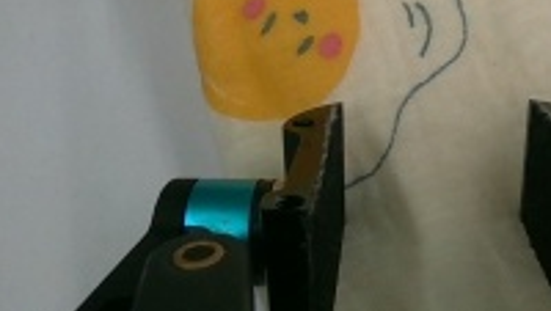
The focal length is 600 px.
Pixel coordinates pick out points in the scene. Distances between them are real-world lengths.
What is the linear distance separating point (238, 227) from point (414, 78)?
0.199 ft

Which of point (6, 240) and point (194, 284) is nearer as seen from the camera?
point (194, 284)

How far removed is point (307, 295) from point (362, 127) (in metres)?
0.050

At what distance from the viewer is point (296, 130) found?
90mm

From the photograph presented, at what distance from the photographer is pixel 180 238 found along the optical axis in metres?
0.074

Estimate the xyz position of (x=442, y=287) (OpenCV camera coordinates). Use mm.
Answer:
(30, 24, 106)

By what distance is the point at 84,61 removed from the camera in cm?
15.3

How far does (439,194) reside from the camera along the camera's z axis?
112 millimetres

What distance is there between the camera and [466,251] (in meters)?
0.106

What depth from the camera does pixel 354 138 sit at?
4.37 inches

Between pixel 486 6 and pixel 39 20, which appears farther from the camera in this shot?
pixel 39 20

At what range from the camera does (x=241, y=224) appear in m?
0.077

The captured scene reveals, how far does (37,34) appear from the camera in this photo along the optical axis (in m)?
0.161

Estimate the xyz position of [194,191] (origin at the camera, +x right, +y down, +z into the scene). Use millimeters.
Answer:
(-10, 5, 82)

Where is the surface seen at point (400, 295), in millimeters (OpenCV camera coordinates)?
(23, 25, 107)

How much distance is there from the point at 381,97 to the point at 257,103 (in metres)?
0.025

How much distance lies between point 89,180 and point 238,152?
44 millimetres

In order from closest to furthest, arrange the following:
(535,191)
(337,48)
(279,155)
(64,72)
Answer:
(535,191), (279,155), (337,48), (64,72)

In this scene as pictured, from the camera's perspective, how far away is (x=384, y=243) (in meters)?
0.111

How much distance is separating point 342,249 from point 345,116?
2.5 cm

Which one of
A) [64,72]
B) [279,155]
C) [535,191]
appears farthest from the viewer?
[64,72]
